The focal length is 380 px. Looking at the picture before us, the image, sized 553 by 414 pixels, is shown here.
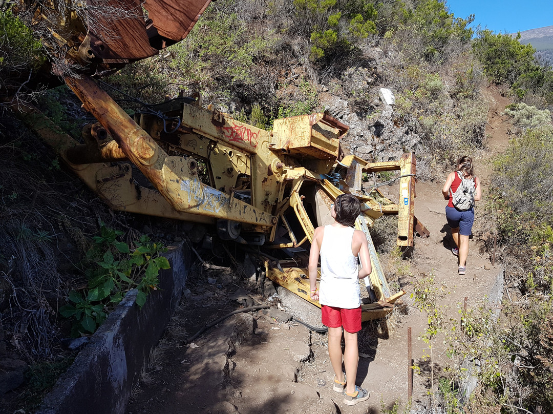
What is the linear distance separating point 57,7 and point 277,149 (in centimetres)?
278

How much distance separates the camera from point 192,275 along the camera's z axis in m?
4.92

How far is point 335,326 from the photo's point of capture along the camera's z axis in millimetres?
3328

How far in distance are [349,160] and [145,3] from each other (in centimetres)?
389

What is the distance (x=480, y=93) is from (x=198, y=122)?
45.2 ft

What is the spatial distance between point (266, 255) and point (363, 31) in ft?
29.7

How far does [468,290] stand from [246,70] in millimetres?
6625

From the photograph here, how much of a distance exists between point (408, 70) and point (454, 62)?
379cm

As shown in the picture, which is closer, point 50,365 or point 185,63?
point 50,365

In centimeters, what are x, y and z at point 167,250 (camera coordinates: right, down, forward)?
(-115, 46, 399)

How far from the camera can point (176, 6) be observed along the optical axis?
9.59 feet

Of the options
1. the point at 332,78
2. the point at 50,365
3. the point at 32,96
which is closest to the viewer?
the point at 50,365

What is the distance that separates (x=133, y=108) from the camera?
6.17 m

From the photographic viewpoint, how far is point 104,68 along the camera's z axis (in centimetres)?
286

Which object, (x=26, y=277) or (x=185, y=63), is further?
(x=185, y=63)

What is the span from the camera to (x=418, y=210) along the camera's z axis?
29.8ft

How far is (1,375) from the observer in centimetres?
220

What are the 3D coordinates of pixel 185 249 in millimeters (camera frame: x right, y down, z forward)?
(-1140, 530, 4750)

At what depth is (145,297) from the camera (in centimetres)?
323

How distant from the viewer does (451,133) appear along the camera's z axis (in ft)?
38.3

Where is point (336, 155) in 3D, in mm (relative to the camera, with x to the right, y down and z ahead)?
(826, -707, 5199)

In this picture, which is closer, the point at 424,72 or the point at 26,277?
the point at 26,277

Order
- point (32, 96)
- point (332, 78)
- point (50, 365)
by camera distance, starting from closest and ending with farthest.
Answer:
point (50, 365)
point (32, 96)
point (332, 78)
